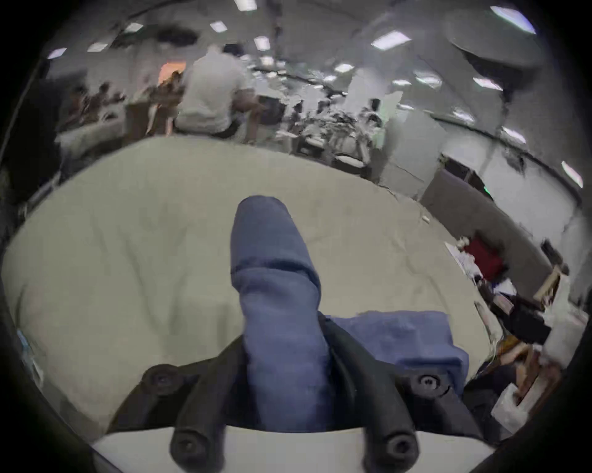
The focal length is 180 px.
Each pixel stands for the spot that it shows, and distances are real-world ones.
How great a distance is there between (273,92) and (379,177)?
595.7 cm

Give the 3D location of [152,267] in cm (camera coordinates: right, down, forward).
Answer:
(-21.7, 4.6, 20.4)

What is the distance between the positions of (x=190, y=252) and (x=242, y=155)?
0.627m

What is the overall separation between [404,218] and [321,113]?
3.269m

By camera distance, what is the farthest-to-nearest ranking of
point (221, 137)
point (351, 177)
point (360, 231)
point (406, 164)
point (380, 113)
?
point (406, 164) → point (380, 113) → point (221, 137) → point (351, 177) → point (360, 231)

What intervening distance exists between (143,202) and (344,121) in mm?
3179

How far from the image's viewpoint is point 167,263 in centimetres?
22.0

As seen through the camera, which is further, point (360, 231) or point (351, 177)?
point (351, 177)

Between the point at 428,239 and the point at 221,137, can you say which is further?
the point at 221,137

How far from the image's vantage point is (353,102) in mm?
4336

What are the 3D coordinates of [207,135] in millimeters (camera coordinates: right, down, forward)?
(-655, -754, 1051)

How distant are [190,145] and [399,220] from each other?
1.046 m

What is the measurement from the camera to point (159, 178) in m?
0.397

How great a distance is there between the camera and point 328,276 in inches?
11.90

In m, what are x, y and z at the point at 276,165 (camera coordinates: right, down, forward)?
(-0.087, -0.310, 0.719)

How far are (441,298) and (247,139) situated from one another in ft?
6.269

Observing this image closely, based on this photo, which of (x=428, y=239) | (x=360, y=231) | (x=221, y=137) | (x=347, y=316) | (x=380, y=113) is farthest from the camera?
(x=380, y=113)

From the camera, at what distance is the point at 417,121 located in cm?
217.5

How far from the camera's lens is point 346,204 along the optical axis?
1.933 ft

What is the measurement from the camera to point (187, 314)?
178 millimetres

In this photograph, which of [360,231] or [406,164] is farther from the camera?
[406,164]

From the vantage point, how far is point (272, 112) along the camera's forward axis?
19.799ft

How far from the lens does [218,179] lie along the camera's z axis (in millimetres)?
477
